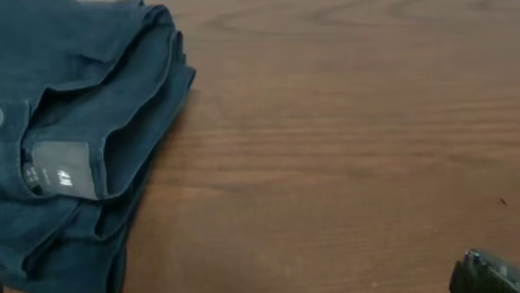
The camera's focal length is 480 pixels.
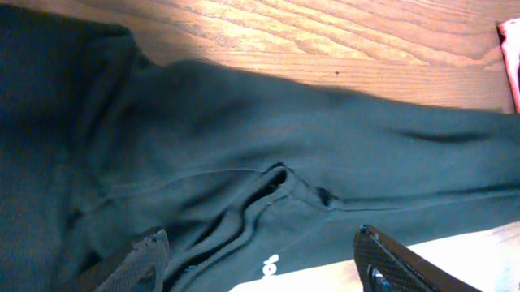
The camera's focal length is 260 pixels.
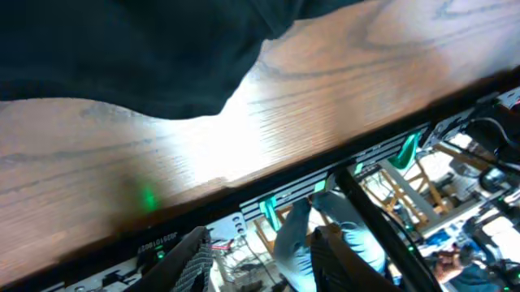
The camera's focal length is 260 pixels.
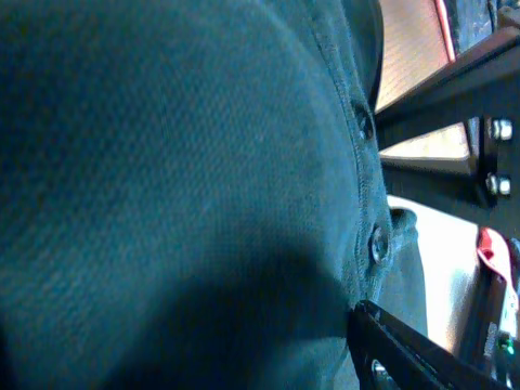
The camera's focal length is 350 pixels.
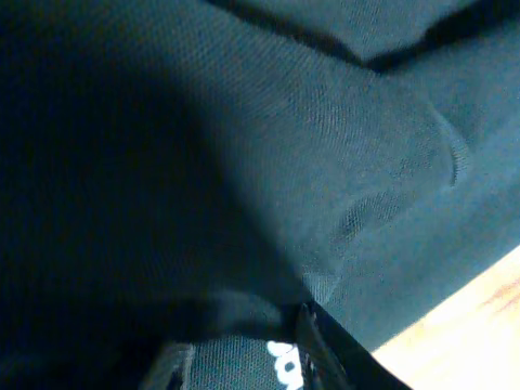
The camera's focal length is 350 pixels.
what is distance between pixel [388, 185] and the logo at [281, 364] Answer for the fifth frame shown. around 6.7cm
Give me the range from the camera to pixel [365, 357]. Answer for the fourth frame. around 9.0cm
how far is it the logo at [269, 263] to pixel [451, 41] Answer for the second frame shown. around 39.1cm
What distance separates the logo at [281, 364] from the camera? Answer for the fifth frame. around 10.6cm
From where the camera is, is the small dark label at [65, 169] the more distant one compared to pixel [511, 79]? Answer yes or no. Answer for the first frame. no
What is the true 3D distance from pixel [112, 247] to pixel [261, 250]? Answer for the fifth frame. around 4.0cm
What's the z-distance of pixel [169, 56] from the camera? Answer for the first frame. around 36.0cm
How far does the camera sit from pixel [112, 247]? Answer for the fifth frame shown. around 8.0cm
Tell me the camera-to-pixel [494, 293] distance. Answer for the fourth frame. around 41.3cm
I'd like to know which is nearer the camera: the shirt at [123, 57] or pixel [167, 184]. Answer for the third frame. the shirt at [123, 57]
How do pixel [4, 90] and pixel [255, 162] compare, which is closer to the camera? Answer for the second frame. pixel [4, 90]
